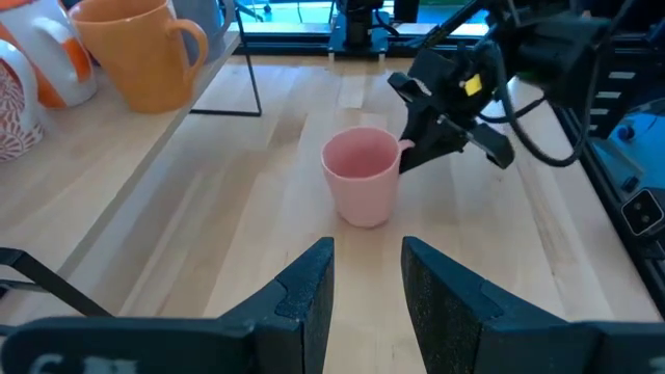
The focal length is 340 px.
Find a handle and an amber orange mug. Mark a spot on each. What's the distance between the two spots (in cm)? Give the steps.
Handle: at (179, 25), depth ≈ 30.9 cm
Amber orange mug: at (130, 29), depth ≈ 29.1 cm
Gap in the image plane ≈ 3.6 cm
Depth gap = 30.9 - 29.1 = 1.8 cm
Straight-line distance = √(gap in the image plane² + depth gap²) = √(3.6² + 1.8²) = 4.0 cm
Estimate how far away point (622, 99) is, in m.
0.737
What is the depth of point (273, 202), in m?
0.465
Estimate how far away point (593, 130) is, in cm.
80.4
